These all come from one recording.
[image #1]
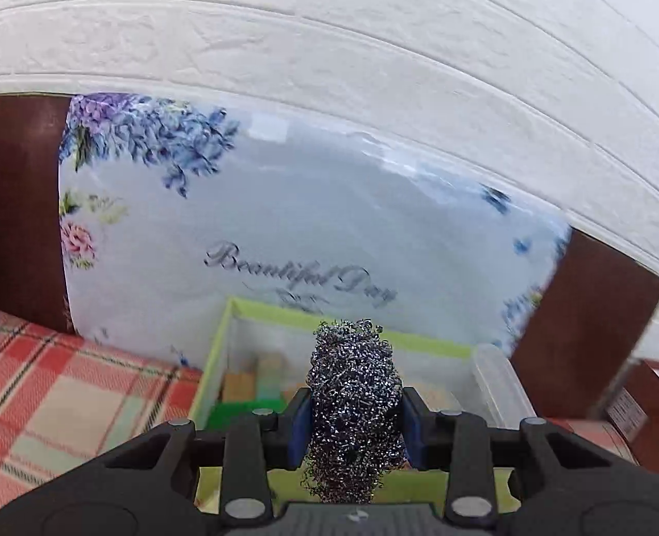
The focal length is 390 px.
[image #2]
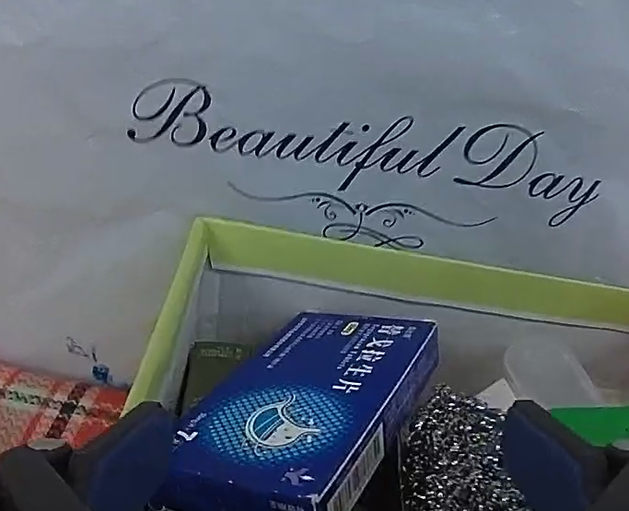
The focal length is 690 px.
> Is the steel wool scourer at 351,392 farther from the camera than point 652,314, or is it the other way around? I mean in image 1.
point 652,314
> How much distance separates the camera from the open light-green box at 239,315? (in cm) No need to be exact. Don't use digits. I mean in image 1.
thirty-four centimetres
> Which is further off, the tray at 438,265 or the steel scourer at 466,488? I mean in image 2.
the tray
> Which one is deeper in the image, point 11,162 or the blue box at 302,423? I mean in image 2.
point 11,162
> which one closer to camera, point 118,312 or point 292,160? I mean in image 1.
point 292,160
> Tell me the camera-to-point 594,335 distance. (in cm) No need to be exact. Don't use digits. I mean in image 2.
twenty-six centimetres
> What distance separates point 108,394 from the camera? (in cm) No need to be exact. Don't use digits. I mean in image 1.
thirty centimetres
